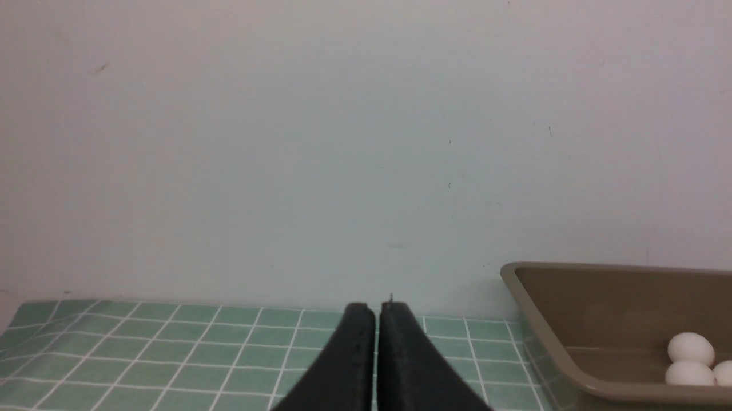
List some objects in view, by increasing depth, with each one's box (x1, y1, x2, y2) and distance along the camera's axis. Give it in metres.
- white ball: [665, 361, 715, 386], 0.462 m
- white ball: [668, 332, 714, 366], 0.493 m
- brown plastic bin: [501, 263, 732, 411], 0.548 m

